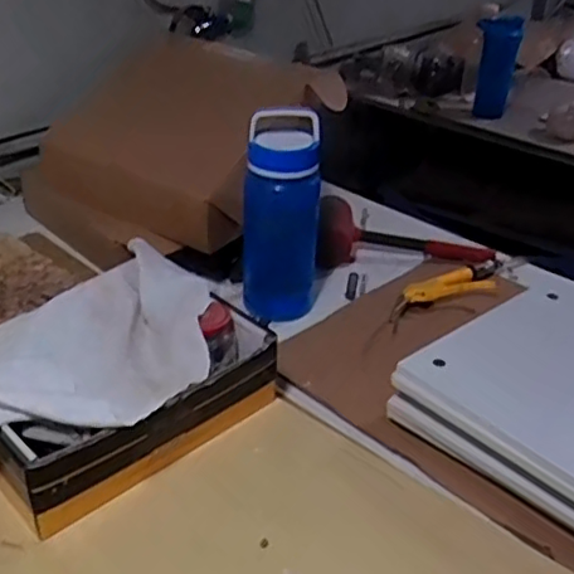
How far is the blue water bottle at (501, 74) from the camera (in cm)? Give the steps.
Edges: (501, 15), (494, 119)
Real size ≈ 25.4 cm
Apparent size = √((501 - 494)² + (119 - 15)²) = 104 px
Focal length ≈ 710 px
Depth = focal length × real size / apparent size = 710 × 25.4 / 104 = 173.4 cm
